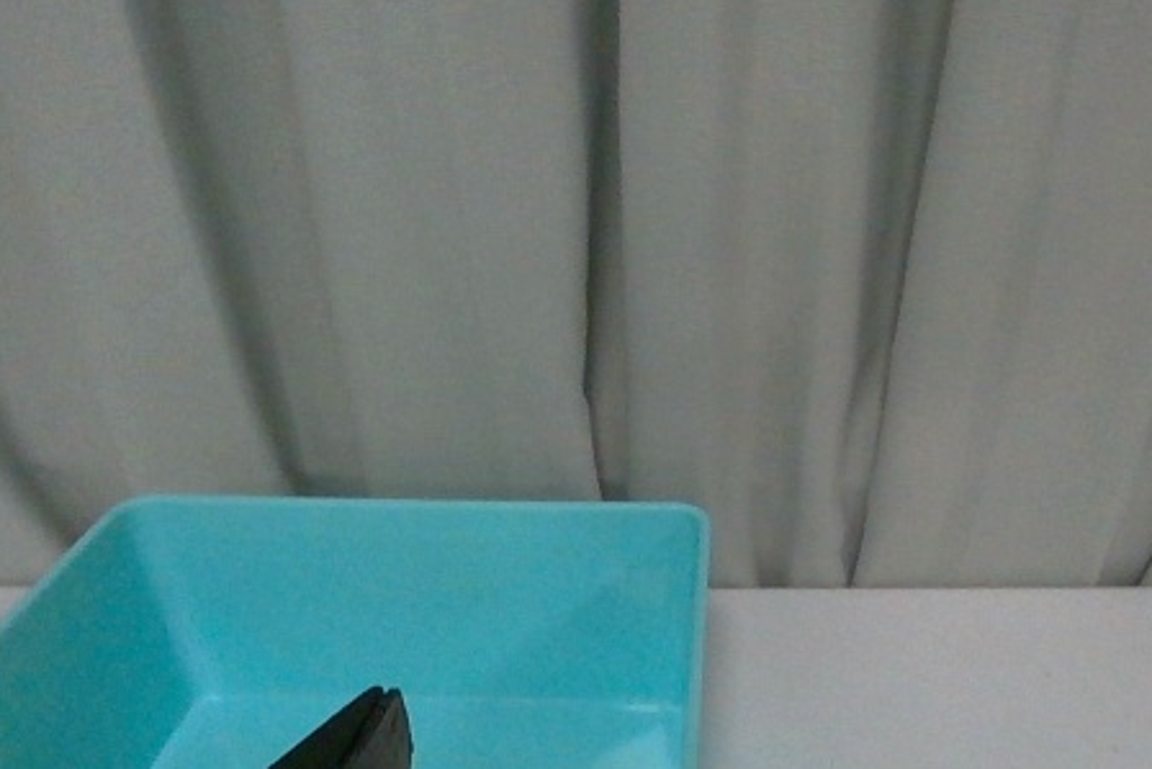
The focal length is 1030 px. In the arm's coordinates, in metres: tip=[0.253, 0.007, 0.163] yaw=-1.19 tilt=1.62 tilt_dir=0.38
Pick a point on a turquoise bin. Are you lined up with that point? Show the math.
Turquoise bin: at (207, 626)
Where the gripper would land, going straight down: below the picture
Offset right in the picture ≈ -0.225 m
Offset up in the picture ≈ 0.284 m
Picture right, in the arm's axes = (cos(yaw), sin(yaw)) = (cos(-1.19), sin(-1.19)) = (0.372, -0.928)
Picture up, in the arm's axes = (-sin(yaw), cos(yaw)) = (0.928, 0.372)
Move = offset right × picture right + offset up × picture up = -0.225 × (0.372, -0.928) + 0.284 × (0.928, 0.372) = (0.180, 0.314) m
Goal = tip + move = (0.253, 0.007) + (0.180, 0.314) = (0.433, 0.321) m
Distance to move = √(0.180² + 0.314²) = 0.362 m
Lined up (within 0.02 m)? 0.362 ≥ 0.02, so no
